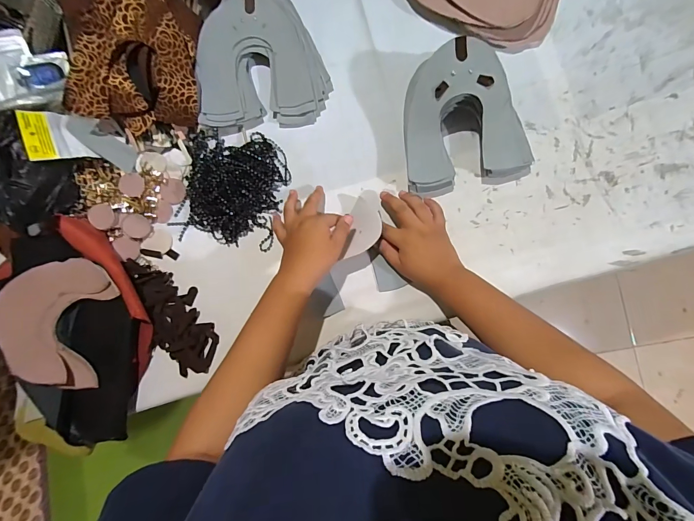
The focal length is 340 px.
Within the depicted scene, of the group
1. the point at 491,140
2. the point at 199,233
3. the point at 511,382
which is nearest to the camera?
the point at 511,382

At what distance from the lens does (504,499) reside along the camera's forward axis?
0.489 ft

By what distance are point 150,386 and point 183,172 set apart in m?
0.311

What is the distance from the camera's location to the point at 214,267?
489mm

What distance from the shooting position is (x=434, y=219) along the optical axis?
453 mm

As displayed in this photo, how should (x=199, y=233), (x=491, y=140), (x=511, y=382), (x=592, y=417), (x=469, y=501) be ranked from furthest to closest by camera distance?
(x=199, y=233) > (x=491, y=140) > (x=511, y=382) > (x=592, y=417) > (x=469, y=501)

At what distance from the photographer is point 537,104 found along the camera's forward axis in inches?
19.28

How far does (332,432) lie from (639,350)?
4.770 ft

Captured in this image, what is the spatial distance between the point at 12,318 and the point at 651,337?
5.559 ft

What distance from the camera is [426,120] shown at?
0.445m

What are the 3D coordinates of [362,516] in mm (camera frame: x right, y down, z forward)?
(7, 110, 148)

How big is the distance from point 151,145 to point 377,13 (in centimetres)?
38.6

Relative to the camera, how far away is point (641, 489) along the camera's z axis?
146 millimetres

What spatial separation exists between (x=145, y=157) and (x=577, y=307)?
1371 millimetres

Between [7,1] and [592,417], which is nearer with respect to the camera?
[592,417]

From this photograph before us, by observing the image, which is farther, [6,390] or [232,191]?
[6,390]

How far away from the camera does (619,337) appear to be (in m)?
1.201

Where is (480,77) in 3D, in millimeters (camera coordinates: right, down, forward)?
(165, -227, 424)

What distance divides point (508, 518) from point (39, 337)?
576 millimetres

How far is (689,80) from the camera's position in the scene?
48.3cm

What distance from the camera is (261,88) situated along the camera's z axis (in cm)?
52.2

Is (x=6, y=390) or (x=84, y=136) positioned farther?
(x=6, y=390)

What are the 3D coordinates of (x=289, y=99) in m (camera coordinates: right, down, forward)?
(-0.084, -0.232, 0.494)
